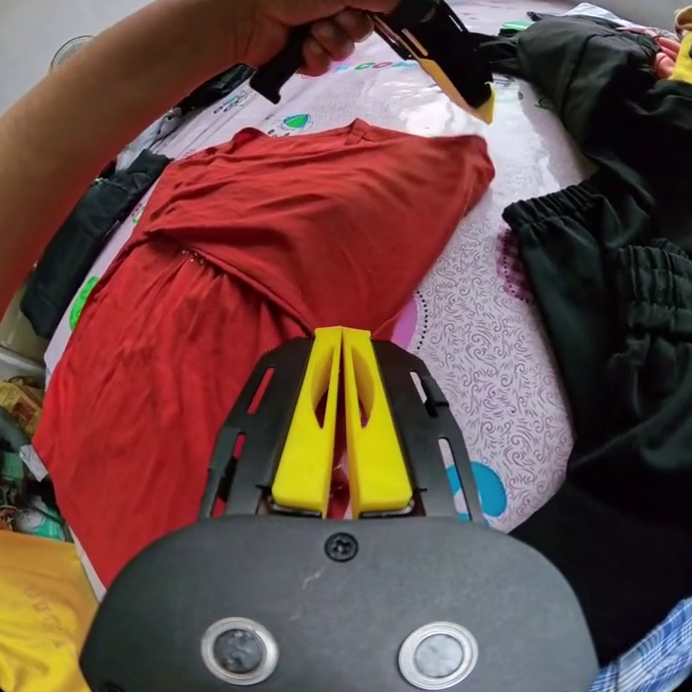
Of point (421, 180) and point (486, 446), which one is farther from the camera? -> Point (421, 180).
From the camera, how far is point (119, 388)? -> Around 29.9 centimeters.
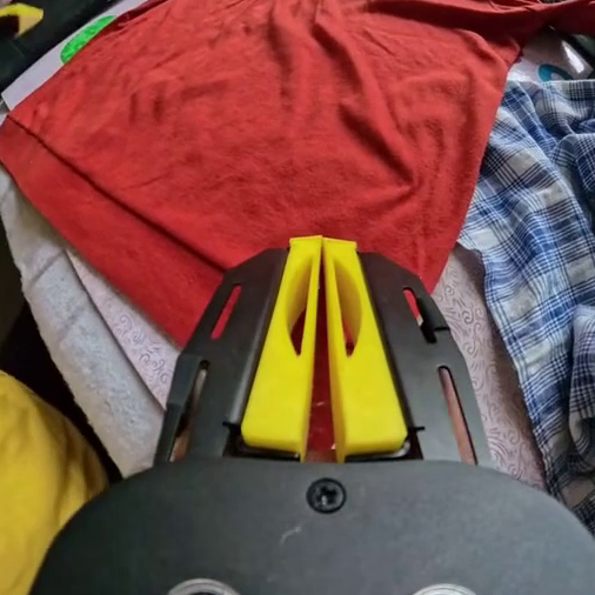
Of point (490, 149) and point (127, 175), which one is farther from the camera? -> Point (127, 175).
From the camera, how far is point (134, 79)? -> Around 32.0 centimeters.
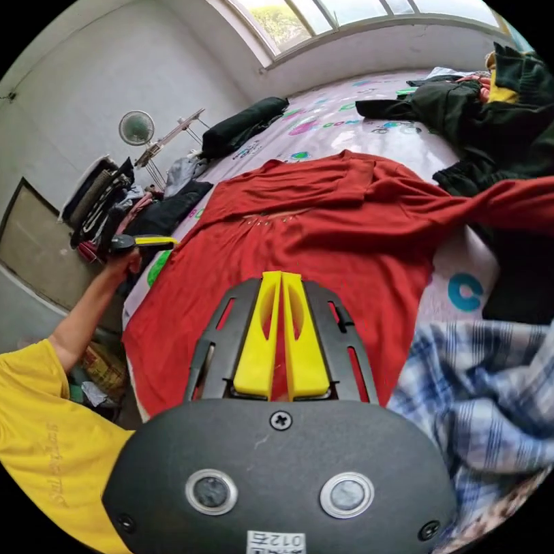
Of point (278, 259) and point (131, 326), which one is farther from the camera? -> Point (131, 326).
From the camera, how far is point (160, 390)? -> Around 28.1 centimeters.
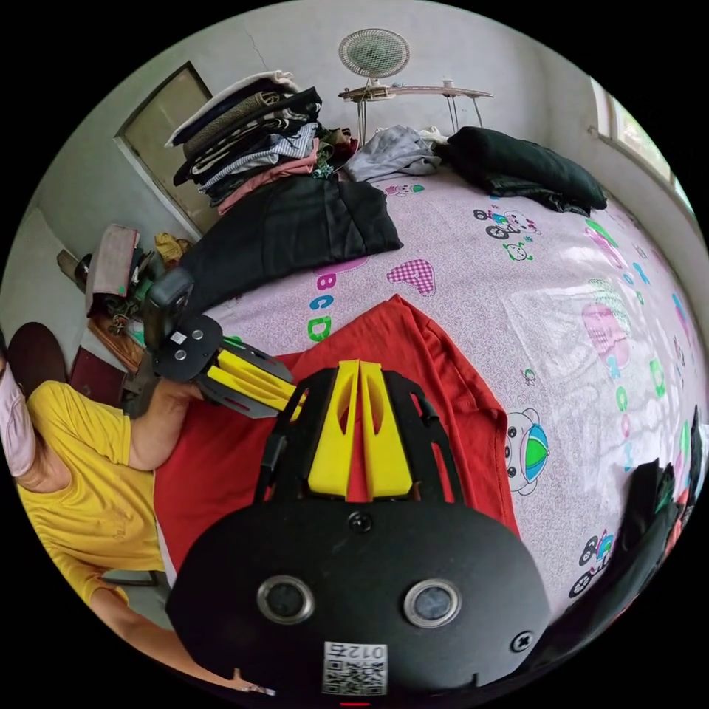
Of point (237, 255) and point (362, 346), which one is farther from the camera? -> Point (237, 255).
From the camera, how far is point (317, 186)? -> Around 51.6 centimeters.
